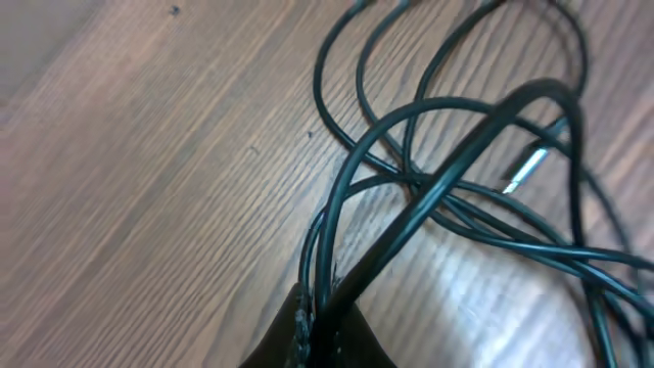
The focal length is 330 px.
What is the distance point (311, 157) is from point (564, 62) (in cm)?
15.7

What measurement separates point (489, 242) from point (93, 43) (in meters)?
0.32

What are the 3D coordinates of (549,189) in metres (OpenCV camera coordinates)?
(0.116, 0.003, 0.173)

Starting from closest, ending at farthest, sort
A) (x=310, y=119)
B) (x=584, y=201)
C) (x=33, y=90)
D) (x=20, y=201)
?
(x=584, y=201)
(x=310, y=119)
(x=20, y=201)
(x=33, y=90)

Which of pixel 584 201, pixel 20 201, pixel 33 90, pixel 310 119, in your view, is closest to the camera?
pixel 584 201

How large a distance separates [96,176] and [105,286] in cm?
7.7

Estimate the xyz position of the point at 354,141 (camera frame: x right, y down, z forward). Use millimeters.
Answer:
(16, -26, 201)

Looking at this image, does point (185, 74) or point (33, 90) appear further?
point (33, 90)

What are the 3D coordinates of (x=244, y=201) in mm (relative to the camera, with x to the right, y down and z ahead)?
(-51, 11, 203)

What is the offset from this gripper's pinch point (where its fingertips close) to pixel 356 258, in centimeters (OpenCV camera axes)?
(1.6, 0.6, 8.6)

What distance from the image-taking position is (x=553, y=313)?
15.8cm

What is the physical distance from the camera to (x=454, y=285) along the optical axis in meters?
0.17

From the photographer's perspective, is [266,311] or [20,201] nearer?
[266,311]

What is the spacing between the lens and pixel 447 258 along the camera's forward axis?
173 millimetres

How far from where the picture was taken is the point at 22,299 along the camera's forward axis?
21.4 centimetres

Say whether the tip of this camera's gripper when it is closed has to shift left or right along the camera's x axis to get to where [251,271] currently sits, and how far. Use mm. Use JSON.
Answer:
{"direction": "left", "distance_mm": 43}

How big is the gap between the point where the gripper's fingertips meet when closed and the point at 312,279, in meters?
0.09

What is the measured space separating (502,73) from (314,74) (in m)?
0.12

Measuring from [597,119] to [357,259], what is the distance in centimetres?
15.1

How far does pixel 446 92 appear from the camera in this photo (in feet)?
0.65

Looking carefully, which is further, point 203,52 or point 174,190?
point 203,52

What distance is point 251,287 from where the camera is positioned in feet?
0.62

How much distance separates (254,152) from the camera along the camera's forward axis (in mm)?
211

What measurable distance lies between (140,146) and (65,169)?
0.199ft

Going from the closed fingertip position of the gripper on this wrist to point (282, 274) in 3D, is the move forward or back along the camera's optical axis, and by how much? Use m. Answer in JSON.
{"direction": "forward", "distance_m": 0.092}

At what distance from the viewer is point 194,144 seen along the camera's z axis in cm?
22.1

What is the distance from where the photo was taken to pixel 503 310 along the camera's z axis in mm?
162
